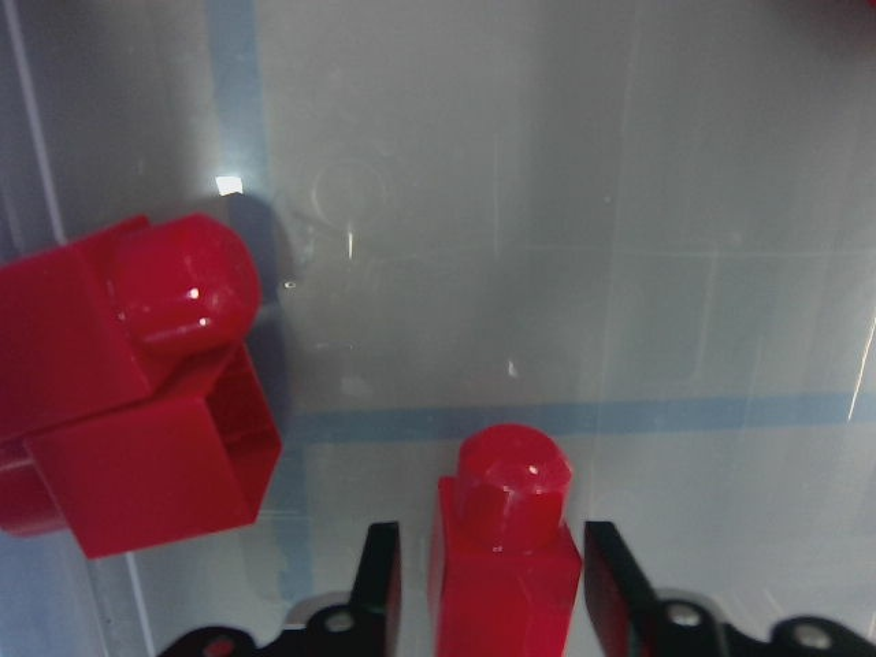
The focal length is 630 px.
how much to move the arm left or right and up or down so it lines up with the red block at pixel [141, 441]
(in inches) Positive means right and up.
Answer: (-2.8, 1.6)
